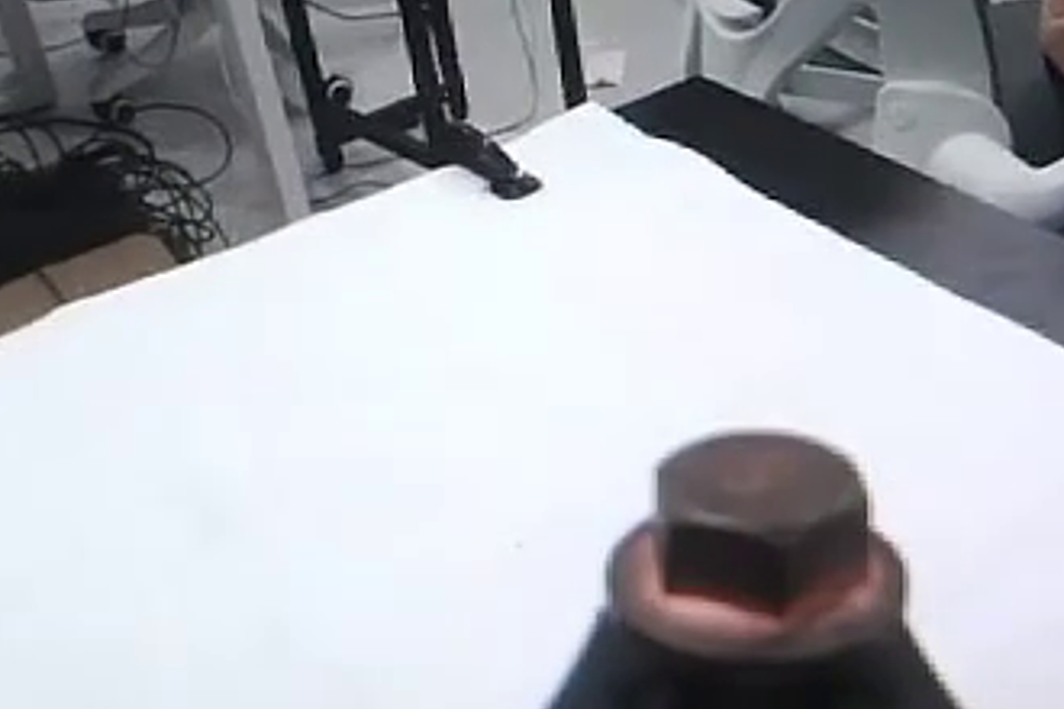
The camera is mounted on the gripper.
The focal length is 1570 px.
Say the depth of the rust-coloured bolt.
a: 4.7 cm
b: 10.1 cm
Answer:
b: 10.1 cm
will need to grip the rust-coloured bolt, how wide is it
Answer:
1.5 cm
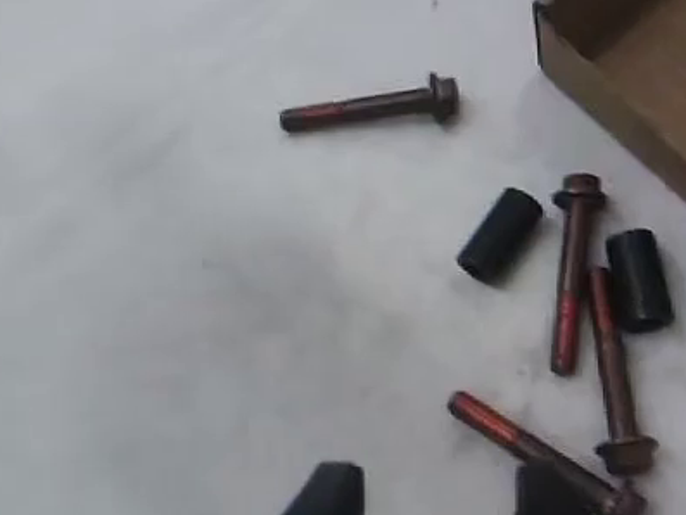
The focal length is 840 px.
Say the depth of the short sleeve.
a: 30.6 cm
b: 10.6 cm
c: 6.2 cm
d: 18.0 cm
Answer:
a: 30.6 cm
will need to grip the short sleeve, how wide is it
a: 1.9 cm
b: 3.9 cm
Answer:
a: 1.9 cm
